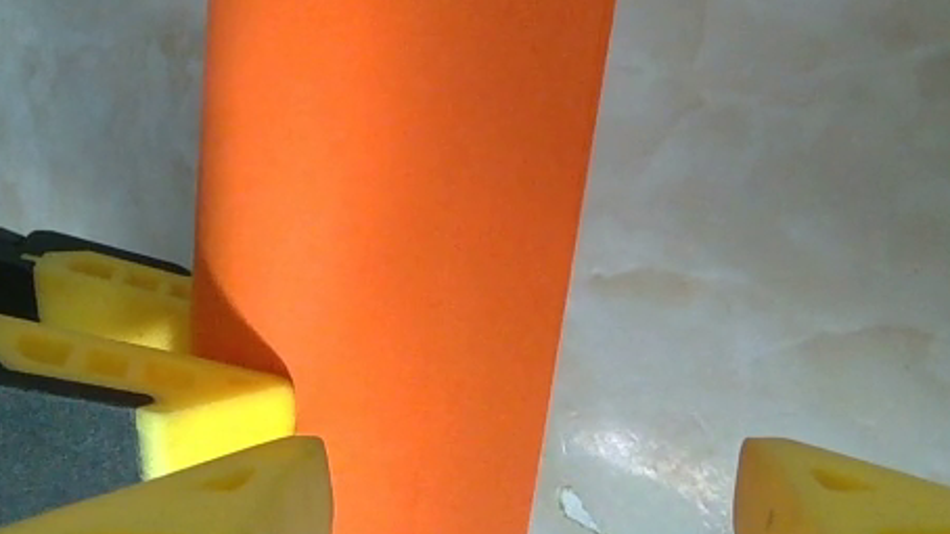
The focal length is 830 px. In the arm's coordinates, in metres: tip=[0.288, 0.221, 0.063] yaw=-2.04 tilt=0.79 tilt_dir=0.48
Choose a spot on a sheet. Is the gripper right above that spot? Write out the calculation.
Sheet: pixel (394, 285)
Where the gripper would land: (738, 376)
Gap right in the picture ≈ -0.067 m
Gap up in the picture ≈ 0.010 m
Picture right, in the arm's axes = (cos(yaw), sin(yaw)) = (cos(-2.04), sin(-2.04)) = (-0.452, -0.892)
Picture up, in the arm's axes = (-sin(yaw), cos(yaw)) = (0.892, -0.452)
Move = gap right * picture right + gap up * picture up = -0.067 * (-0.452, -0.892) + 0.010 * (0.892, -0.452) = (0.039, 0.055) m
Target = tip + move = (0.288, 0.221) + (0.039, 0.055) = (0.327, 0.276) m
Length of the move = sqrt(0.039^2 + 0.055^2) = 0.067 m
Lined up (within 0.02 m)? 0.067 >= 0.02, so no
